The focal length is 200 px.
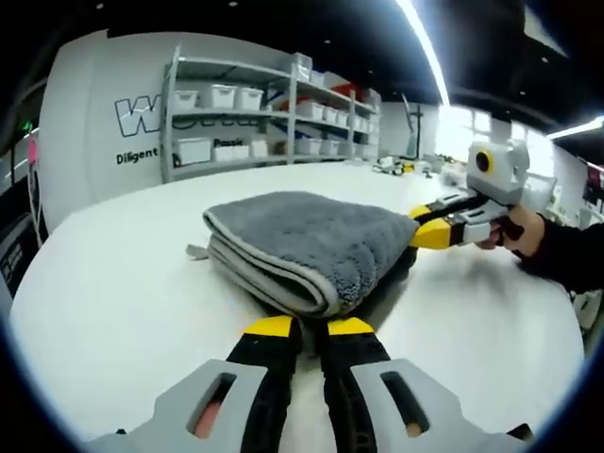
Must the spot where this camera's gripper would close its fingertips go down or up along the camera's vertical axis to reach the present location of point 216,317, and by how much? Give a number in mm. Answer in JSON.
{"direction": "down", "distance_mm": 23}

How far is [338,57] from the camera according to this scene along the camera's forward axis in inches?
104.43

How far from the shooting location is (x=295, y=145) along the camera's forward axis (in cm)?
286.2

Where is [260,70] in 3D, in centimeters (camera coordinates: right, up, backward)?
(-49.0, 171.1, -167.5)

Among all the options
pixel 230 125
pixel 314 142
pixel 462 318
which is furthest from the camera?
pixel 314 142

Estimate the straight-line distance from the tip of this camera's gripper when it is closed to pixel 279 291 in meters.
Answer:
0.021

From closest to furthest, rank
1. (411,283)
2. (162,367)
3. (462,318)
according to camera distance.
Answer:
(162,367) < (462,318) < (411,283)

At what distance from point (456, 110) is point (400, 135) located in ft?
5.946

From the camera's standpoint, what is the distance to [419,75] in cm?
271.5

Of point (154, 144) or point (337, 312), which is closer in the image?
point (337, 312)

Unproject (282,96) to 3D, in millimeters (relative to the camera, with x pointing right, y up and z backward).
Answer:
(-333, 1882, -2473)

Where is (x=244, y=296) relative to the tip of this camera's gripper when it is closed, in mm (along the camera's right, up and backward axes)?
(-51, -12, -41)

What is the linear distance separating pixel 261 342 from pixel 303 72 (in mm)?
2916

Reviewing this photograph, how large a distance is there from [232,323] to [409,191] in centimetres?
68.6

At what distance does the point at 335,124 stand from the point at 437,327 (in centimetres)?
325.9

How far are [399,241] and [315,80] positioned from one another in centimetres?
301.3

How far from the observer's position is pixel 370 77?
11.177ft

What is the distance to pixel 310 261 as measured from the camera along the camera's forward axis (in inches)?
4.32

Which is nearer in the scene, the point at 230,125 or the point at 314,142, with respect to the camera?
the point at 230,125

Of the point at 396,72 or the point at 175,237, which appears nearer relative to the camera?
the point at 175,237

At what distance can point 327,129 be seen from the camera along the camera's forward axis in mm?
3361

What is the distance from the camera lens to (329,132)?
3481mm

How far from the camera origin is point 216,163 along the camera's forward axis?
6.074 ft

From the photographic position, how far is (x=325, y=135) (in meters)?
3.460

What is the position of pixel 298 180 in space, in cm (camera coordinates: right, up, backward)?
(-2.4, 15.7, -68.0)

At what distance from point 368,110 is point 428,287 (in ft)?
14.466

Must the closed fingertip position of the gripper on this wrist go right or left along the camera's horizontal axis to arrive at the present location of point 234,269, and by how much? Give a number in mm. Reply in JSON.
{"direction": "left", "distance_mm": 52}
